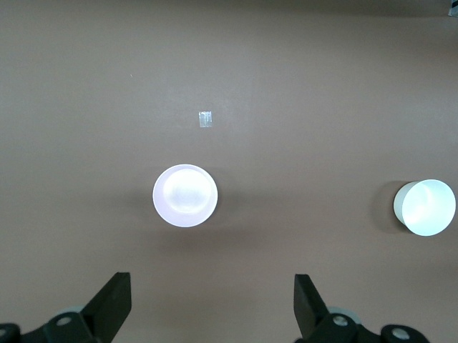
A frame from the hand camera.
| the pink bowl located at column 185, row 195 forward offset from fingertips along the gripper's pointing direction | 39.4 centimeters. |
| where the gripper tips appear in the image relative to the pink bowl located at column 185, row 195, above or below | Below. |
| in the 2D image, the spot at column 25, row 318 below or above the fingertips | Below. |
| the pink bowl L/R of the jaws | Left. |
